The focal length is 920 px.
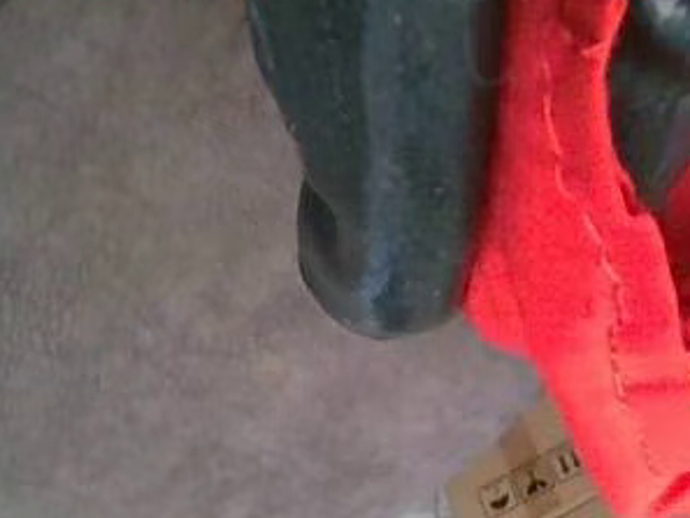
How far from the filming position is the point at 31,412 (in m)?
0.37

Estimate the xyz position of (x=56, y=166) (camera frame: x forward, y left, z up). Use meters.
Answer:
(0.350, 0.101, 0.032)

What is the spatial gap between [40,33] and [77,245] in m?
0.08

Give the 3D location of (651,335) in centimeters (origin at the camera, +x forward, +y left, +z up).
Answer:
(6.3, -2.2, -0.5)

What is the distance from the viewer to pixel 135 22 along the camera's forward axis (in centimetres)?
35.1

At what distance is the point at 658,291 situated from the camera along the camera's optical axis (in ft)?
0.20

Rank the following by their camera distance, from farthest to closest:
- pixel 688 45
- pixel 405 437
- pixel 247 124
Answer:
pixel 405 437 > pixel 247 124 > pixel 688 45

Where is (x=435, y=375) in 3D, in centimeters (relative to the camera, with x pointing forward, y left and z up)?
(38.7, -3.9, -4.9)

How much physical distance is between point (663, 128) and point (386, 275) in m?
0.03

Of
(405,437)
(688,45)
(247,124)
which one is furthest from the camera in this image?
(405,437)

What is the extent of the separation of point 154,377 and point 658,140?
12.55 inches

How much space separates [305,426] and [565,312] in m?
0.32

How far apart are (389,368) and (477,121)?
1.047 ft

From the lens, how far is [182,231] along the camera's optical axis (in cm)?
34.7

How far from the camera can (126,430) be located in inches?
14.72

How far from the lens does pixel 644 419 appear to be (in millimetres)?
67

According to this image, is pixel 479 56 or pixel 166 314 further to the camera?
pixel 166 314

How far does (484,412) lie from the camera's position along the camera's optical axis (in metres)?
0.41

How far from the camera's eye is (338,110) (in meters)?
0.06

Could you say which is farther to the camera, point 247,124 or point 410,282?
point 247,124

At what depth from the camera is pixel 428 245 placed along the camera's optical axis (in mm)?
71

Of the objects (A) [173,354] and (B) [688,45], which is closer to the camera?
(B) [688,45]

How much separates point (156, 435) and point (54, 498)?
0.179 ft
